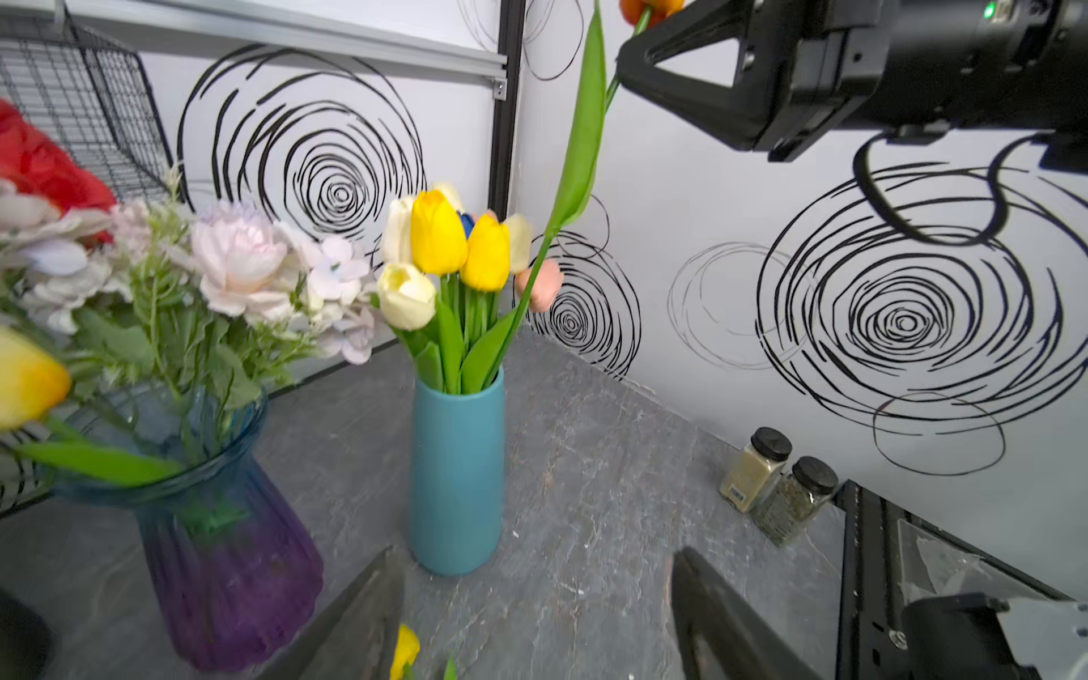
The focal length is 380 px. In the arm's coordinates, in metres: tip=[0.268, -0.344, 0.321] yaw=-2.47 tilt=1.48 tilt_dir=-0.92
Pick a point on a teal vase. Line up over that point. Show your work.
Teal vase: at (458, 471)
Spot straight below the gripper: below the picture
Gap right in the picture ≈ -0.045 m
Gap up in the picture ≈ 0.161 m
Picture right, in the arm's axes = (cos(yaw), sin(yaw)) = (cos(-2.47), sin(-2.47)) = (-0.783, -0.622)
Picture up, in the arm's axes = (-sin(yaw), cos(yaw)) = (0.622, -0.783)
Move = gap right × picture right + gap up × picture up = -0.045 × (-0.783, -0.622) + 0.161 × (0.622, -0.783) = (0.135, -0.098) m
Target = tip + move = (0.268, -0.344) + (0.135, -0.098) = (0.403, -0.442) m
Distance to move = √(0.135² + (-0.098)²) = 0.167 m
Lined up already (within 0.02 m)? 0.167 ≥ 0.02, so no
